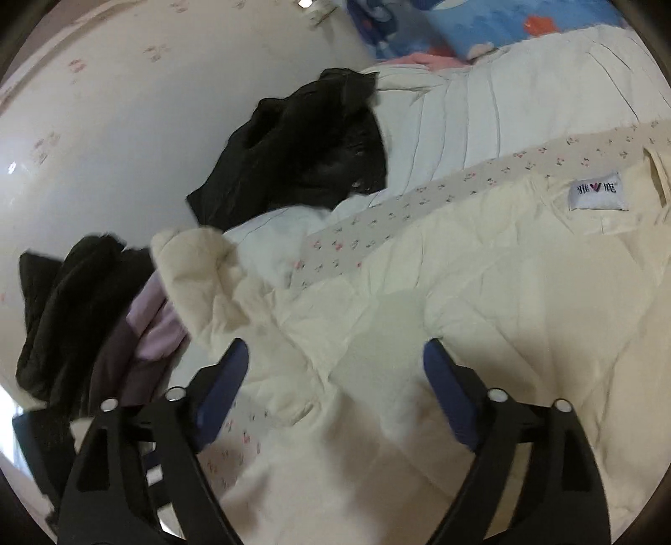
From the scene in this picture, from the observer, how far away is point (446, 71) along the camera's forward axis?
0.435 m

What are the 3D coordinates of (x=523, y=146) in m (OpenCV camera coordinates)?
(0.252, -0.170, 0.247)

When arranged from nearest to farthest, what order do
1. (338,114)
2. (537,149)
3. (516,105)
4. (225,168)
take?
(537,149), (516,105), (338,114), (225,168)

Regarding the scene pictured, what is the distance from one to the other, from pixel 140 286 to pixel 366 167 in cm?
41.6

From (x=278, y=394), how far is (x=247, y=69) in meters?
1.129

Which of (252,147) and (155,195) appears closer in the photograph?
(252,147)

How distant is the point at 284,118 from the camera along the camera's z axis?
39.7 cm

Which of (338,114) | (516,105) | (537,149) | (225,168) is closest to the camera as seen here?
(537,149)

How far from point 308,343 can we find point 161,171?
0.770m

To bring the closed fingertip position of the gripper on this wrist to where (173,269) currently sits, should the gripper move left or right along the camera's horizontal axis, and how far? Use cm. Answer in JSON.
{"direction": "left", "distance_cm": 16.5}

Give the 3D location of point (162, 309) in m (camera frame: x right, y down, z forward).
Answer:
(-0.225, 0.047, 0.284)

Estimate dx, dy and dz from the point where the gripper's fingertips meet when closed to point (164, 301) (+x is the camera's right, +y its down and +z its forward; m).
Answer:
(-0.224, 0.000, 0.158)

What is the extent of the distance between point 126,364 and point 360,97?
58.9cm

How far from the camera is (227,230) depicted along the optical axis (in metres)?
0.531

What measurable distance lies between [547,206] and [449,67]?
539 millimetres

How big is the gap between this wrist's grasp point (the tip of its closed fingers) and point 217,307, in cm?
15.0

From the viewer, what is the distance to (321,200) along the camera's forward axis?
19.20 inches

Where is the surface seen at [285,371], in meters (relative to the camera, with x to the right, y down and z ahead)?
(-0.040, 0.080, 0.200)

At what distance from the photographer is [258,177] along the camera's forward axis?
18.10 inches

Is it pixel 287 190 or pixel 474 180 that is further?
pixel 287 190

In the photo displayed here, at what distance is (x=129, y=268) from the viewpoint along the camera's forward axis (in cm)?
26.1

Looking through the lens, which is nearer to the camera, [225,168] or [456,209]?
[456,209]

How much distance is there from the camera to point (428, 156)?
0.393 metres

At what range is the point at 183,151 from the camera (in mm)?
677

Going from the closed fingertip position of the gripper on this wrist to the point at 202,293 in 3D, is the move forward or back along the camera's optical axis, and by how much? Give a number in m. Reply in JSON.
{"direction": "forward", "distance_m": 0.102}

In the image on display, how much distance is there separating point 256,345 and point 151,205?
2.307ft

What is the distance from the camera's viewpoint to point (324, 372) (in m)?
0.204
